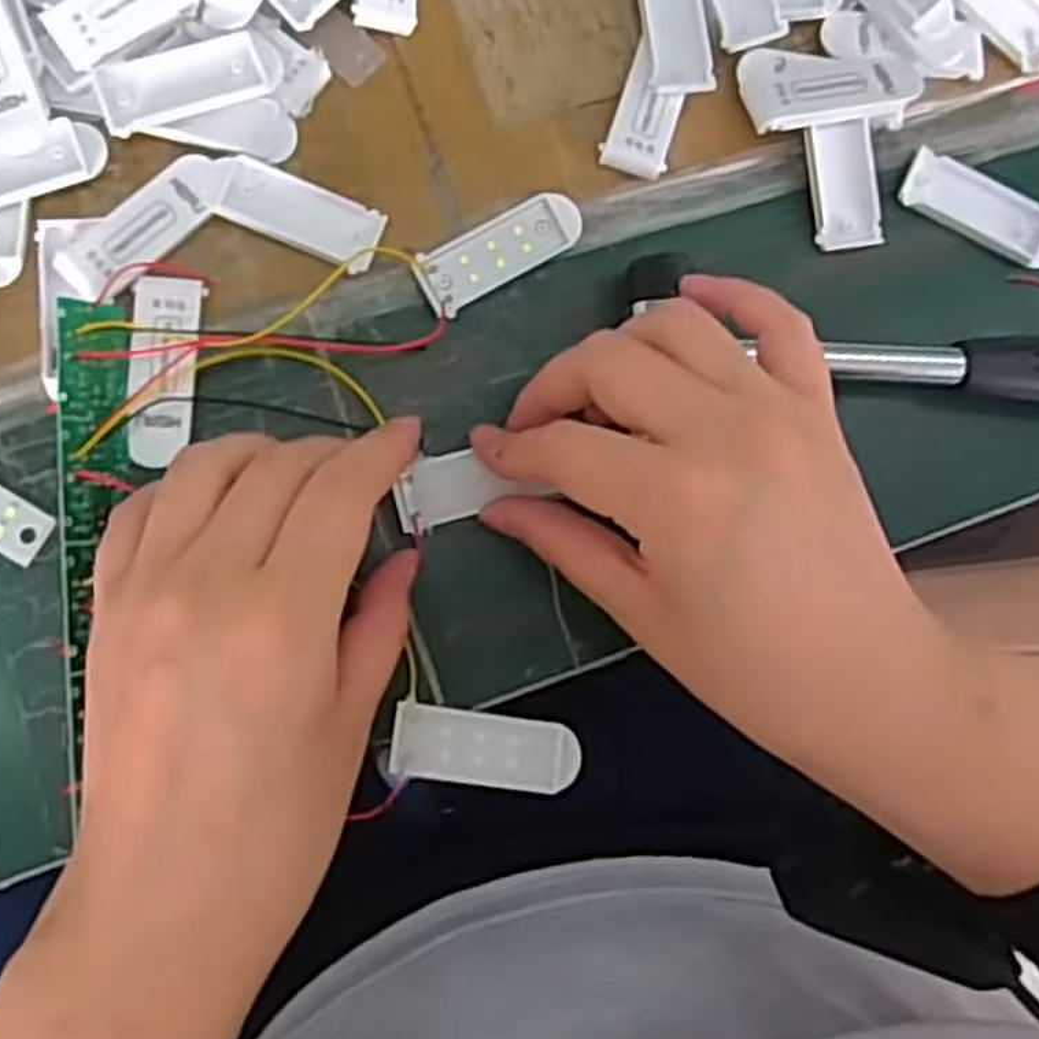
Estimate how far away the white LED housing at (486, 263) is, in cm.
34.0
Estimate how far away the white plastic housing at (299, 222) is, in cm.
33.1
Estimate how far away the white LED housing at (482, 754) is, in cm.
30.7
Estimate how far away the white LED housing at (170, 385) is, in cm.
31.8
